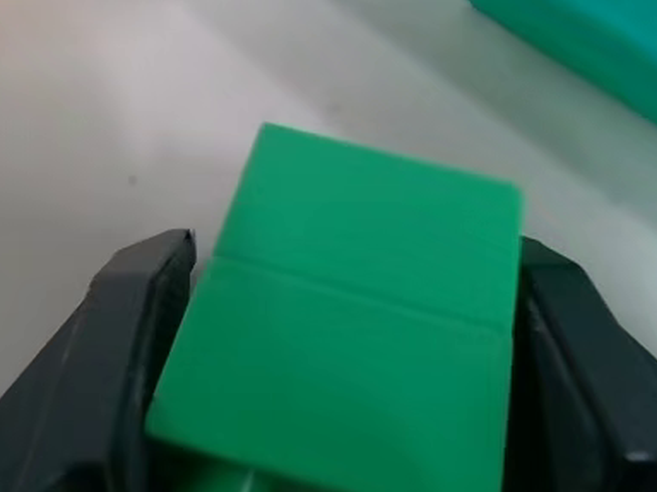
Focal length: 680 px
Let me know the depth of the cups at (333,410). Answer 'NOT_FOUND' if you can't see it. NOT_FOUND
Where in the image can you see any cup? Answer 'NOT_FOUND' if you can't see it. NOT_FOUND
